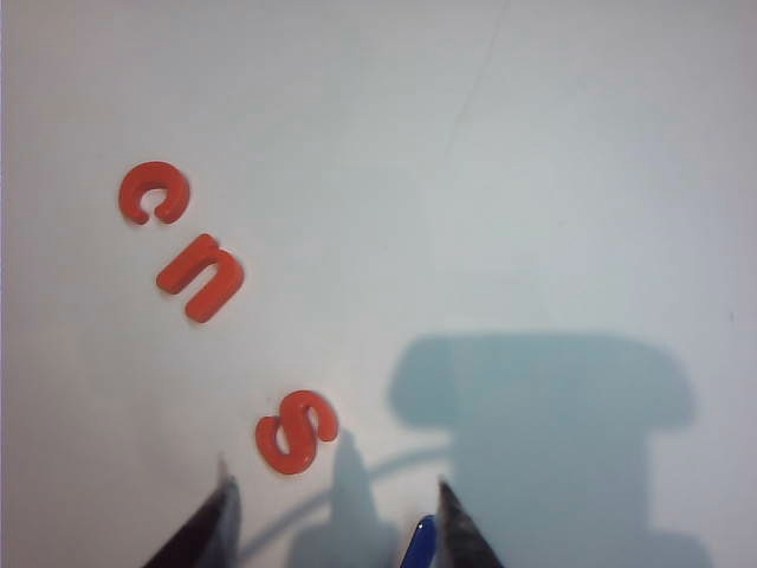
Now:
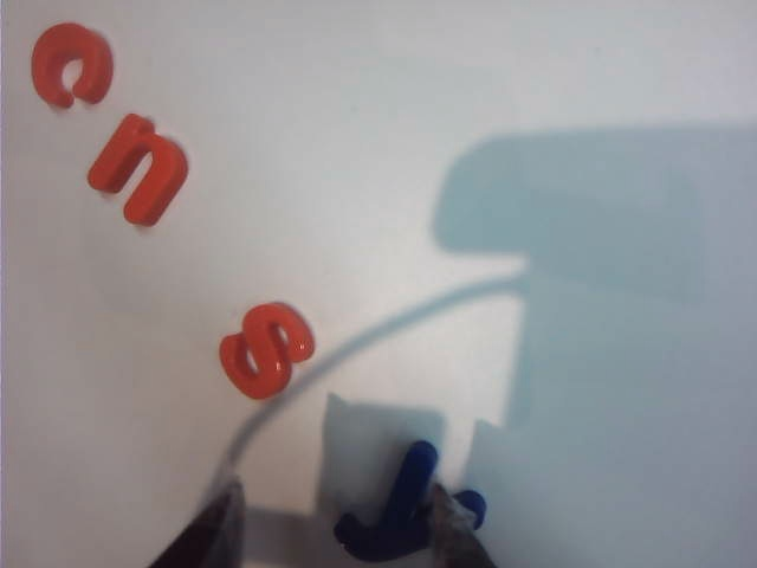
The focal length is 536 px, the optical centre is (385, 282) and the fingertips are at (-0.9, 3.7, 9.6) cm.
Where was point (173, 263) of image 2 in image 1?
[220, 354]
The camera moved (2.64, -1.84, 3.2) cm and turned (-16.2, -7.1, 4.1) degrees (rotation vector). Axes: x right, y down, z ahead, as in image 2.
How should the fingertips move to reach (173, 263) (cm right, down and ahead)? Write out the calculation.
In image 1: (220, 354)
Lens distortion: small
With the camera's turn undone = (220, 354) rotated by (16.2, 7.1, -4.1) degrees = (291, 210)
Shift in x = 291 - 173 = 118 px
Pixels from centre = 291 - 385 = -94 px
Depth = (focal length × move right - pixels from centre × move ahead) / shift = (536 × 2.64 - (-94) × 3.2) / 118 = (1415.04 - (-300.8)) / 118 = 1715.84 / 118 = 14.5 cm
Right of the camera = (x - centre x) × depth / focal length = (173 - 385) × 14.5 / 536 = -5.7 cm
Down from the camera = (y - centre y) × depth / focal length = (263 - 282) × 14.5 / 536 = -0.5 cm
Offset = (right, down, depth) - fingertips = (-5.7, -0.5, 14.5) - (-0.9, 3.7, 9.6) = (-4.8, -4.2, 4.9) cm
Would closing now pinch that exact spot? no
